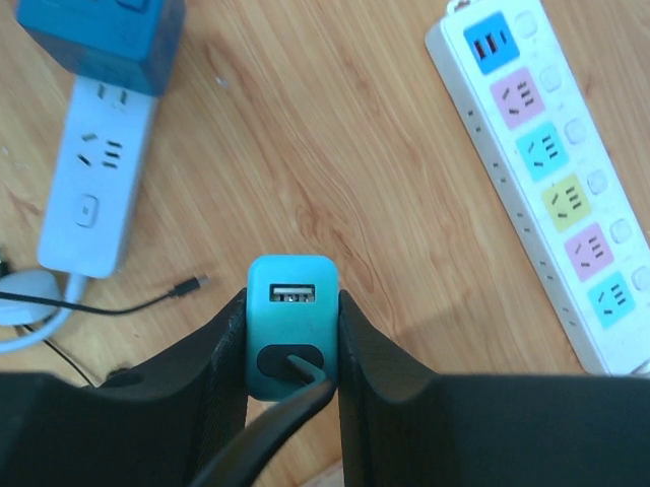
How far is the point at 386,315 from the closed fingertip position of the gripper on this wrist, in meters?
0.189

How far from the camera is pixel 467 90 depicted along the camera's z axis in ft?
0.995

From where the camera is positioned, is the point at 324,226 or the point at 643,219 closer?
the point at 324,226

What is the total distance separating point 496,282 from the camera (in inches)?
13.59

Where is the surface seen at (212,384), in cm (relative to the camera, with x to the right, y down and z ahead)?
(-2.0, 2.5, 7.8)

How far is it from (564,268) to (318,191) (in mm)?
189

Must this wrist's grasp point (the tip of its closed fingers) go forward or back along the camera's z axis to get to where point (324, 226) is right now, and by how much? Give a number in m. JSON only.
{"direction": "forward", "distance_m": 0.164}

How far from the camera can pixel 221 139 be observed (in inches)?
11.58

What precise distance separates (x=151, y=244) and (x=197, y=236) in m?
0.030

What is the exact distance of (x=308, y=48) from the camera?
304 millimetres

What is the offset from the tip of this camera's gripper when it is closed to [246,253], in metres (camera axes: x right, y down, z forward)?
(-0.045, -0.012, 0.153)

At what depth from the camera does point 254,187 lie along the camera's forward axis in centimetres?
30.1

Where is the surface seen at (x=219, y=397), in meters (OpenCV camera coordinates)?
(-0.020, 0.029, 0.083)

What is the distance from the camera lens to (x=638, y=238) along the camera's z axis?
33.4 cm

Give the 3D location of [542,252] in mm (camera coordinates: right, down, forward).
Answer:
(161, 6, 328)

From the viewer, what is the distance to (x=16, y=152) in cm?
26.7

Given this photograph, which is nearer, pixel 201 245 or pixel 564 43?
pixel 201 245

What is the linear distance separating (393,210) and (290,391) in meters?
0.227

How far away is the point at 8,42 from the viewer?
0.263m

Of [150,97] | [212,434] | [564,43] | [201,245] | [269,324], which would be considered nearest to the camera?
[212,434]

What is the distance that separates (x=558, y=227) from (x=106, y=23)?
12.20 inches

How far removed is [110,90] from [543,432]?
280 millimetres

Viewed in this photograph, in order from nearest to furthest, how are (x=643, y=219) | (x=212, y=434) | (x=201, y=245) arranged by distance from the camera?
(x=212, y=434)
(x=201, y=245)
(x=643, y=219)

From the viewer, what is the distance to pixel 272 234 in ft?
1.001

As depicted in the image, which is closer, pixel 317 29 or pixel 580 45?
pixel 317 29

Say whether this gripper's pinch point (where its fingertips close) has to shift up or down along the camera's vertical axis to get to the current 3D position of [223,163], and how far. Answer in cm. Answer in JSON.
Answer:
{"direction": "up", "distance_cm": 7.3}

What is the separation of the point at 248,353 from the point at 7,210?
0.241 metres
